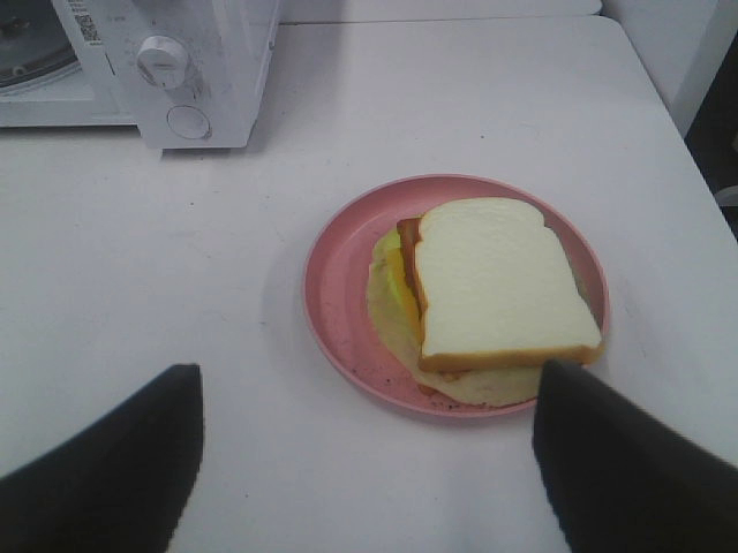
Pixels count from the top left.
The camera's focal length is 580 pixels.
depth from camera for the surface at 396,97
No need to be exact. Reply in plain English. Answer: The surface at 396,97 sits 23 inches from the camera.
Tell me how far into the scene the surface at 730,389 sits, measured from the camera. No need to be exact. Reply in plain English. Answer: In camera coordinates, the surface at 730,389 has a depth of 15 inches.
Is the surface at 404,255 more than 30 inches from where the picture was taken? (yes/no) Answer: No
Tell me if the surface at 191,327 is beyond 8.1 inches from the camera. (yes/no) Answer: Yes
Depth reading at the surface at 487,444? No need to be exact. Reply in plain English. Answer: From the viewpoint of this photo, the surface at 487,444 is 14 inches away.
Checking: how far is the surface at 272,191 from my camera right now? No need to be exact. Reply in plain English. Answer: The distance between the camera and the surface at 272,191 comes out to 20 inches.
